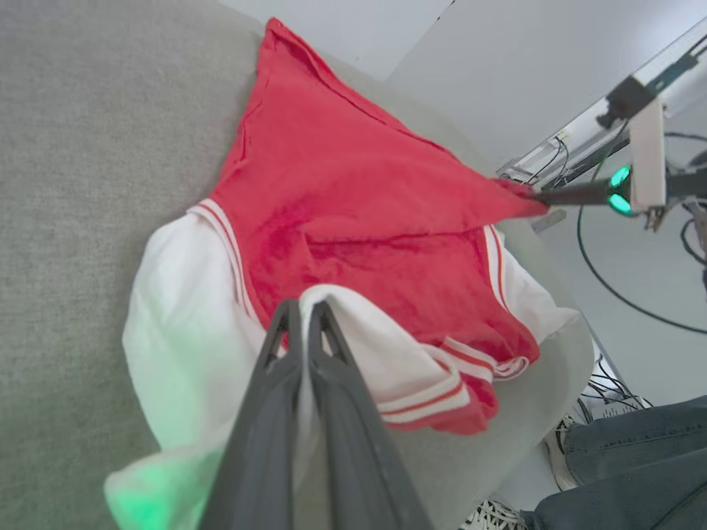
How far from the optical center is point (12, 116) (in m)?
0.135

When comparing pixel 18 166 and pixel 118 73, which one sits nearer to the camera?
pixel 18 166

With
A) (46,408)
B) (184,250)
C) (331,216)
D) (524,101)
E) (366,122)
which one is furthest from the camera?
(524,101)

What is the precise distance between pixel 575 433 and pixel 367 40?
108.2 cm

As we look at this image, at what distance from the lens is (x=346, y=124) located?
0.288m

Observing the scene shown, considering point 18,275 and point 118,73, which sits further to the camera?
point 118,73

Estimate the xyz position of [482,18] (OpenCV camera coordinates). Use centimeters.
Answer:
(27.4, -52.5, 78.7)

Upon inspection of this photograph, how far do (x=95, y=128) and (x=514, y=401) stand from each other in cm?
35.3

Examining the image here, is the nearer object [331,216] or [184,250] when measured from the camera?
[184,250]

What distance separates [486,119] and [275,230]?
3.679 feet

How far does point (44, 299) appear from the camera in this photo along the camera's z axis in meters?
0.119

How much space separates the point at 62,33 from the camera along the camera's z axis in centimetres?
17.1

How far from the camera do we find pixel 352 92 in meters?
0.346

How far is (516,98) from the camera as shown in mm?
1109

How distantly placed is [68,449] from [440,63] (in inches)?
37.50

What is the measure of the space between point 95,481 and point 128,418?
22mm

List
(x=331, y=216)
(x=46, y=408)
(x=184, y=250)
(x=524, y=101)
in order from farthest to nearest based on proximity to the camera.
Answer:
(x=524, y=101)
(x=331, y=216)
(x=184, y=250)
(x=46, y=408)

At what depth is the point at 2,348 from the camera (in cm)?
10.6

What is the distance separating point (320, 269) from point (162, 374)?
0.102m

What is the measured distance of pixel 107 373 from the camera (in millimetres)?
125

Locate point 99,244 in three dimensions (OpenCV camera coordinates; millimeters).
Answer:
(-106, -8, 139)

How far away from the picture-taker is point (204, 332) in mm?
129

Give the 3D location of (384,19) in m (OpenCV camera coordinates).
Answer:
(0.055, -0.429, 0.628)
